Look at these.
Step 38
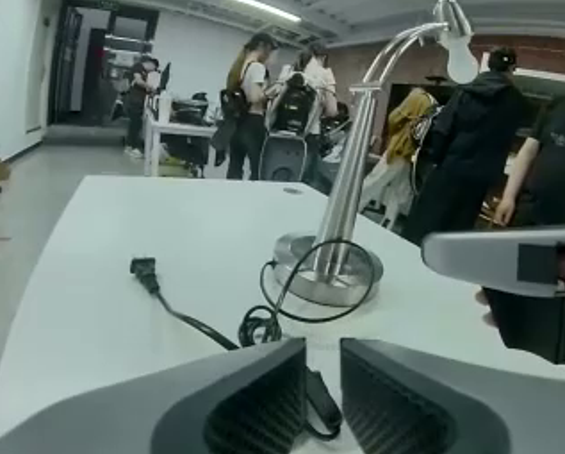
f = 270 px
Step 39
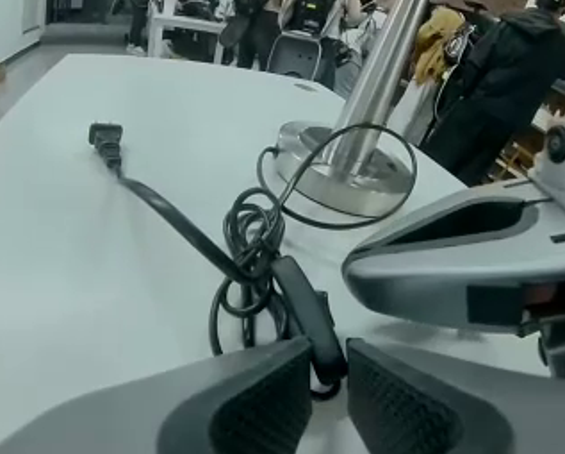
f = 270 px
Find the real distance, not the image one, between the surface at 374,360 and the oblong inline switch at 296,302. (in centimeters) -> 4.3 centimeters.
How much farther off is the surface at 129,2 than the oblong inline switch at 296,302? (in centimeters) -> 281.3 centimeters.
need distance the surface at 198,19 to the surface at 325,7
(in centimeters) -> 111.3 centimeters.
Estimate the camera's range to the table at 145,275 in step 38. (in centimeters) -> 27.2 centimeters.
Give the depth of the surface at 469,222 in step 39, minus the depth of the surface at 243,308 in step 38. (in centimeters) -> -16.4 centimeters.
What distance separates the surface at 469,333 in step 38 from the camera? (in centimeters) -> 26.6 centimeters.
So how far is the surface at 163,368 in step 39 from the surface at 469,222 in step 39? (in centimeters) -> 15.7 centimeters.
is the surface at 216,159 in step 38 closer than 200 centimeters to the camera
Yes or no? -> No.
